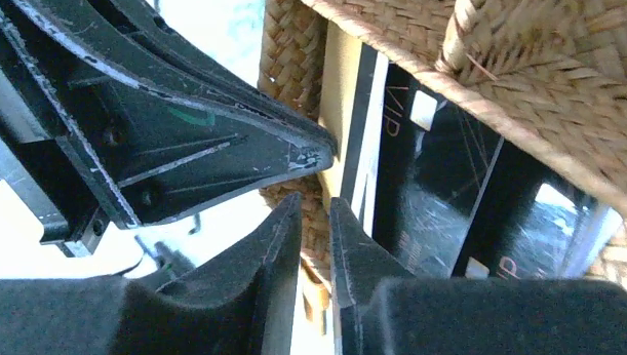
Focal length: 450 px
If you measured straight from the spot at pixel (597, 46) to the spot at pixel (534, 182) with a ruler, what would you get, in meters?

about 0.045 m

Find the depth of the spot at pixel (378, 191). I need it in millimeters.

about 185 mm

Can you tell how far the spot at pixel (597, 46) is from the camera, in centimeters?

about 12.5 cm

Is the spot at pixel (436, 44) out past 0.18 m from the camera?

no

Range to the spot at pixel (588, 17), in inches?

about 4.9 in

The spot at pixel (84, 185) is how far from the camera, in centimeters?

about 16.7 cm

